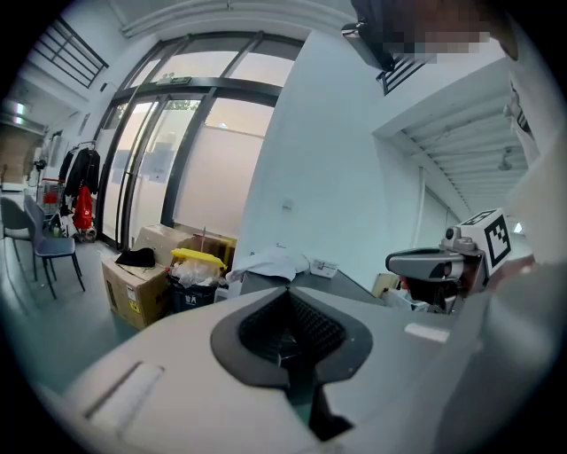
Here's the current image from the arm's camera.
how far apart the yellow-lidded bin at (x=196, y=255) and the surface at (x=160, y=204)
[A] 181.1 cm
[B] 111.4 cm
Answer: [B] 111.4 cm
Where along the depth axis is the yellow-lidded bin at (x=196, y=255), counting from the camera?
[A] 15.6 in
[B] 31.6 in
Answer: [B] 31.6 in
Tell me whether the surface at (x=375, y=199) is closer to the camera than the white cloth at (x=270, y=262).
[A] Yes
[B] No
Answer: [B] No
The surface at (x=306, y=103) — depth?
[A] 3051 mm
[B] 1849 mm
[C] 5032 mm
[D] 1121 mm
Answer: [D] 1121 mm
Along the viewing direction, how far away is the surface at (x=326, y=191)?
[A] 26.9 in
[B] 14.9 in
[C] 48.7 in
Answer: [C] 48.7 in
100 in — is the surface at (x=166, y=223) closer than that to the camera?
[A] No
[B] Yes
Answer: [B] Yes
